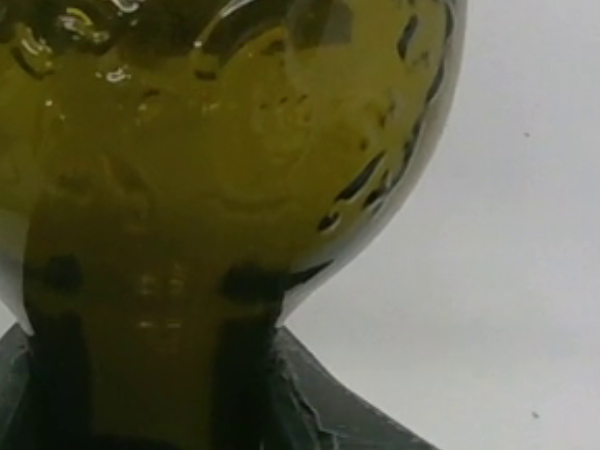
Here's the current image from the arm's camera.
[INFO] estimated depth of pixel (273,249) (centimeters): 10.9
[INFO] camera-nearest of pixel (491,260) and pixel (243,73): pixel (243,73)
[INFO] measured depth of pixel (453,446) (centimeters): 31.6
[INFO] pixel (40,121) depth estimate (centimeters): 9.8
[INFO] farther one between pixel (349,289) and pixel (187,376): pixel (349,289)
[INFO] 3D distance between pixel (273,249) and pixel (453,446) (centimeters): 22.7
